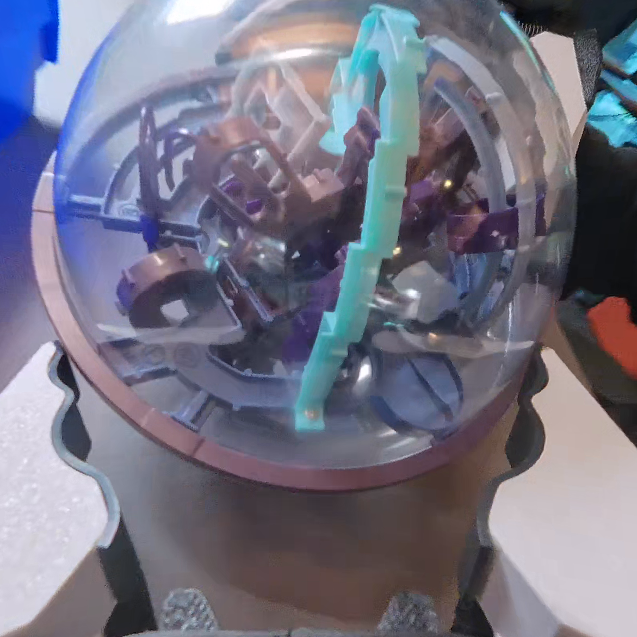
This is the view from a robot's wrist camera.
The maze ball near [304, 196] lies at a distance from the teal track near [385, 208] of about 2 cm.
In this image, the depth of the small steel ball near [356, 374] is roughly 10 cm.
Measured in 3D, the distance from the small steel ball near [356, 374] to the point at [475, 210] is 5 cm.
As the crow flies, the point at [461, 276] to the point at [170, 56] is 8 cm.
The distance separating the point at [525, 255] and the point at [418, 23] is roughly 6 cm.
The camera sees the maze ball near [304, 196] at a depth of 9 cm.
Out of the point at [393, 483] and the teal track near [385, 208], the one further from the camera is the point at [393, 483].
